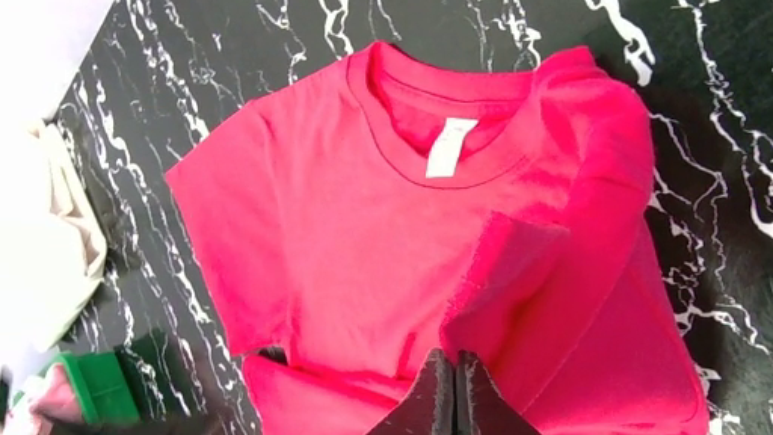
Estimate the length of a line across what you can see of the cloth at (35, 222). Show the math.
Actual size ≈ 25.9 cm
Edge pixels: (12, 133), (64, 332)
Size in pixels = √((64 - 12)² + (332 - 133)²) = 206 px
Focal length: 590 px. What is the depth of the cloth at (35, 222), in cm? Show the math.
Distance = focal length · actual size / size in pixels = 590 · 25.9 / 206 = 74.2 cm
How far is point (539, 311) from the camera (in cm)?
18.8
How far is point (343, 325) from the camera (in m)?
0.470
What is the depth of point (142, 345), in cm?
70.1
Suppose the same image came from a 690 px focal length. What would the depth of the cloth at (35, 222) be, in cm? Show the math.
Distance = focal length · actual size / size in pixels = 690 · 25.9 / 206 = 86.8 cm
